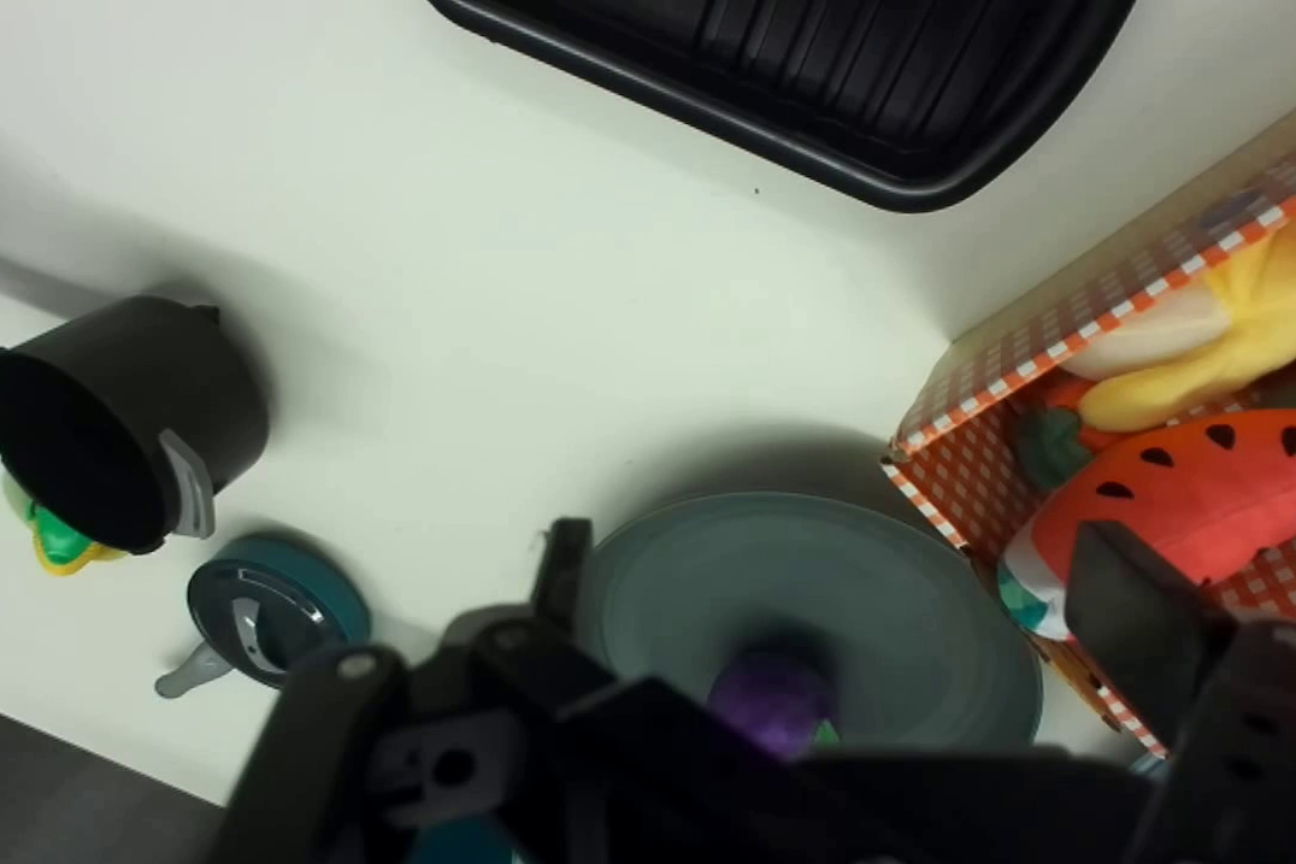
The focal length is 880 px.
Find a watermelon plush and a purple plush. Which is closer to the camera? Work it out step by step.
Watermelon plush: at (1223, 483), depth ≈ 28.5 cm
Purple plush: at (773, 697), depth ≈ 45.0 cm
Depths: 28.5 < 45.0
Closer to the camera: watermelon plush
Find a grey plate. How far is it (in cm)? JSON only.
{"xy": [735, 574], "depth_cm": 48.4}
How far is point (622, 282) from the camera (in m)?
0.411
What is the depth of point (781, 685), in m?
0.455
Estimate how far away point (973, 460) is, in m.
0.348
